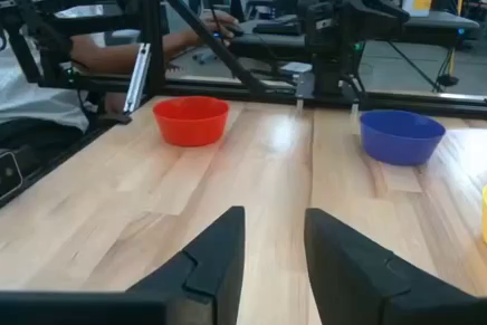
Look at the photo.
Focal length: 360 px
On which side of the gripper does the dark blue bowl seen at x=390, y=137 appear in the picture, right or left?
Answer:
right
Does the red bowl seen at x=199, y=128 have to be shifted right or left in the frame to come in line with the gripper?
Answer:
right
